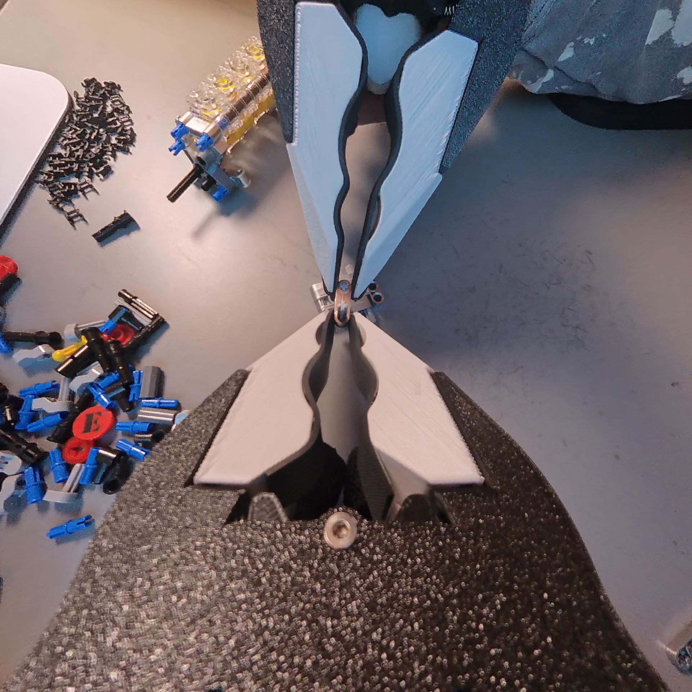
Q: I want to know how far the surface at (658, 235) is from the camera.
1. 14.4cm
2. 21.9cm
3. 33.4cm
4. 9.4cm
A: 2.
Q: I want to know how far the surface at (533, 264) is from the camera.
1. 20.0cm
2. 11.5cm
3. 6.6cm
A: 1.
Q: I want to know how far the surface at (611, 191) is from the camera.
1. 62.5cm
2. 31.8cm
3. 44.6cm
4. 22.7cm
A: 4.
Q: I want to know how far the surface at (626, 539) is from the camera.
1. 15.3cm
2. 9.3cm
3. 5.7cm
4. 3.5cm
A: 1.
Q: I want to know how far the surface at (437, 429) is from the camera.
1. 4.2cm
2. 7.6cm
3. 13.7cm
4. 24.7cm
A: 2.
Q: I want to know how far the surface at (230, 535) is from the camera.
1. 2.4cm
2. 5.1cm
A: 2.
